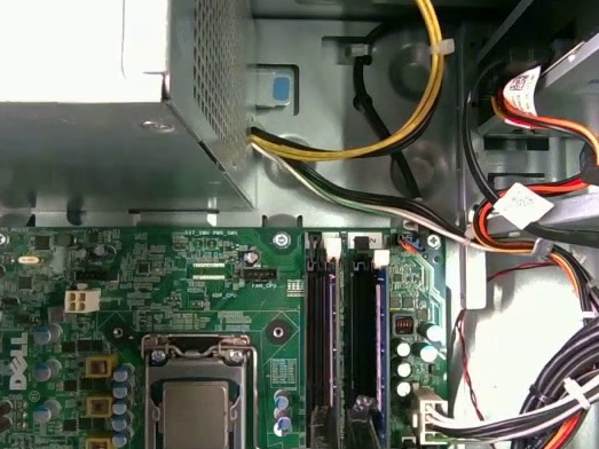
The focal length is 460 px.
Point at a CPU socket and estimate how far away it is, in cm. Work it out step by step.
Location: (195, 415)
Endpoints: (146, 415), (245, 415)
Size in pixels = 245 - 146 = 99 px
Actual size ≈ 4.5 cm
Depth = focal length × actual size / size in pixels = 460 × 4.5 / 99 = 20.9 cm
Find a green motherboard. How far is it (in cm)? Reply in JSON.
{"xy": [85, 289], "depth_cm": 20.9}
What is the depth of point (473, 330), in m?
0.231
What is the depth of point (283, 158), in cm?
20.6
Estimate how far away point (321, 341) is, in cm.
21.2
